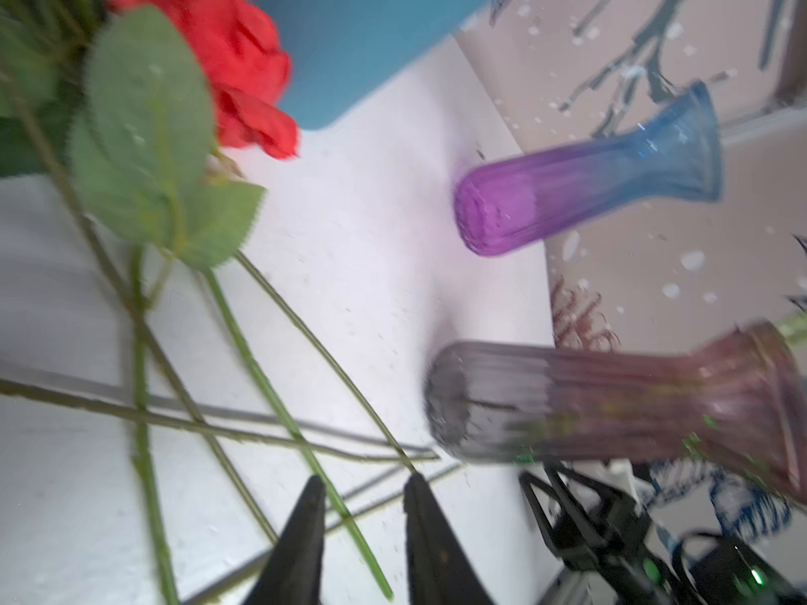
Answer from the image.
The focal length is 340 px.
To be level with the leaf-screened flower stem at [233, 326], the gripper must still advance 0.082 metres.
The gripper is lined up with the purple-blue vase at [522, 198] once it moves 0.175 metres to the right and 0.011 metres up.
To bring the tool in line with the leaf-screened flower stem at [233, 326], nudge it left.
